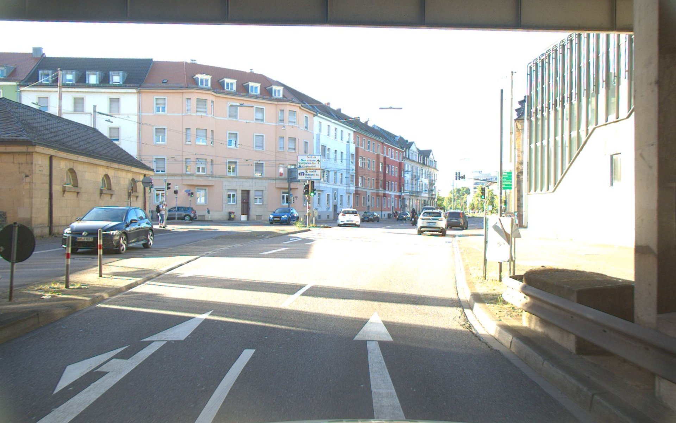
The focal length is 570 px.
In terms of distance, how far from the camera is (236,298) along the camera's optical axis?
9.66 metres

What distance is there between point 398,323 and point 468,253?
1159 centimetres

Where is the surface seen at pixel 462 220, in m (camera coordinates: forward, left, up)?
(47.59, -9.93, -1.02)

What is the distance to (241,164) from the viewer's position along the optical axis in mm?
71445

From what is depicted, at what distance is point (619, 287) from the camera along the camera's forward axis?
18.4 feet

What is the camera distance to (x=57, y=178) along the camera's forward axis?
983 inches

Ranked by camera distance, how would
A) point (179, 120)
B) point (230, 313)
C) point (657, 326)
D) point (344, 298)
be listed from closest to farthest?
1. point (657, 326)
2. point (230, 313)
3. point (344, 298)
4. point (179, 120)

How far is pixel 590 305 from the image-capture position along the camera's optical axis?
5358 mm

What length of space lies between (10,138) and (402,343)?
71.6 ft

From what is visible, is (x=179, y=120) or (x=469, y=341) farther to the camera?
(x=179, y=120)

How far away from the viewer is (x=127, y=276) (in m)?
12.4

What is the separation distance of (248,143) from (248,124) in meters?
2.27

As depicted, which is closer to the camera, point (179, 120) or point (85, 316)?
point (85, 316)

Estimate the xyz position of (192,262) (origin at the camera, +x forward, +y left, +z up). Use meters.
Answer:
(15.37, 4.09, -1.41)

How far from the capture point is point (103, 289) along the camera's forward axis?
33.8 feet

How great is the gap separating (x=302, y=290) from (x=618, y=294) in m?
5.96

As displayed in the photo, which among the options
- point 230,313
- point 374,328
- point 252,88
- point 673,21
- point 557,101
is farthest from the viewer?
point 252,88

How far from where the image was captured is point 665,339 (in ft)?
13.5

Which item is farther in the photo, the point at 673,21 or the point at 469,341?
the point at 469,341

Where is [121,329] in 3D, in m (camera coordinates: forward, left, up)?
(7.23, 2.82, -1.47)

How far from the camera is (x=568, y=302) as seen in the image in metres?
5.74

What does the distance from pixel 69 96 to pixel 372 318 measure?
68.8 metres

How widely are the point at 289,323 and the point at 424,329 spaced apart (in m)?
1.77
